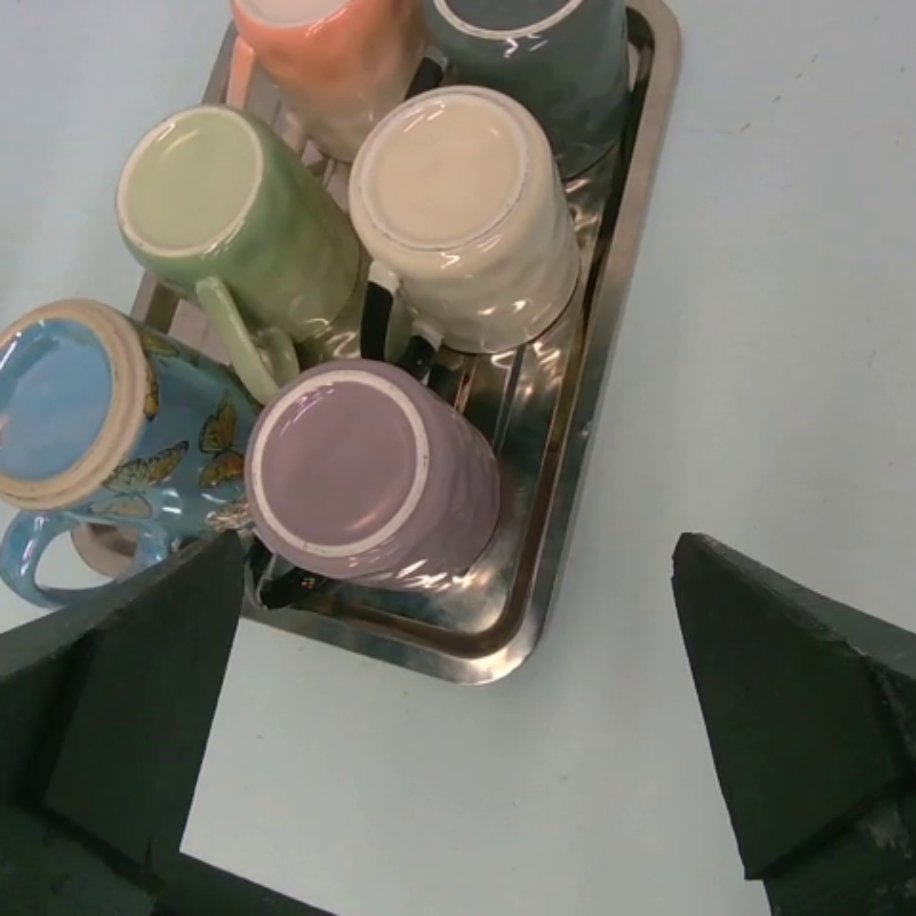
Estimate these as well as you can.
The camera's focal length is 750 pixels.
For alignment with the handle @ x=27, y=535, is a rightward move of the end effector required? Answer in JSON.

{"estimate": false}

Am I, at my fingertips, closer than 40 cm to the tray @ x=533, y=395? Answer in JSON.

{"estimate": true}

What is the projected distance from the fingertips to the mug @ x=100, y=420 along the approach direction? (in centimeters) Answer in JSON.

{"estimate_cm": 10.1}

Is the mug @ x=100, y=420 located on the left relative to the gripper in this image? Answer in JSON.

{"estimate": true}

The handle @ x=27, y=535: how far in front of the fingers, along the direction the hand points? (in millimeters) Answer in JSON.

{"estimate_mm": 81}

